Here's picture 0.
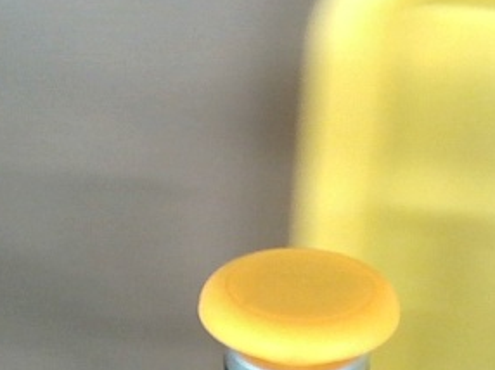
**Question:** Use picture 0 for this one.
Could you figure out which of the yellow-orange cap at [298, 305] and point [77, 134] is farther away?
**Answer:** Point [77, 134]

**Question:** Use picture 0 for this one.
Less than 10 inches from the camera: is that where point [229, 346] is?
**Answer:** Yes

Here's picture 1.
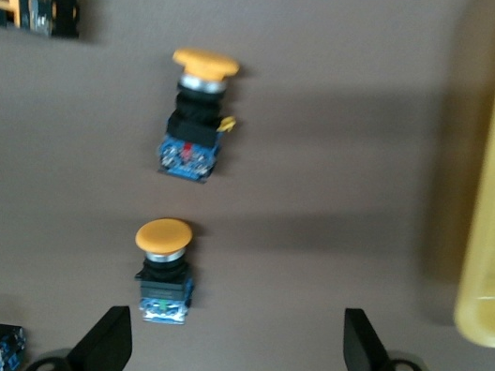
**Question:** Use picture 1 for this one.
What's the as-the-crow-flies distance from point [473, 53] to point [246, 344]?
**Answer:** Approximately 11.2 inches

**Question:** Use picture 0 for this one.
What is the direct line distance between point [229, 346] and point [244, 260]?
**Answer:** Approximately 0.8 inches

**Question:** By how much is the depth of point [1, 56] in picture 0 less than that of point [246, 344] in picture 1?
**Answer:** 3.4 inches

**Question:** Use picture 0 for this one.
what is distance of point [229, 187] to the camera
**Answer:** Approximately 9.4 inches

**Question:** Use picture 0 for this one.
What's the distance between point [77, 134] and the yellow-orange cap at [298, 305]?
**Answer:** Approximately 5.5 inches

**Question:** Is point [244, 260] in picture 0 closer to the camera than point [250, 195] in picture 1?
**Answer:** Yes

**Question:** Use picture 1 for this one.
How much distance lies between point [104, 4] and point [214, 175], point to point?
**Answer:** Approximately 5.1 inches

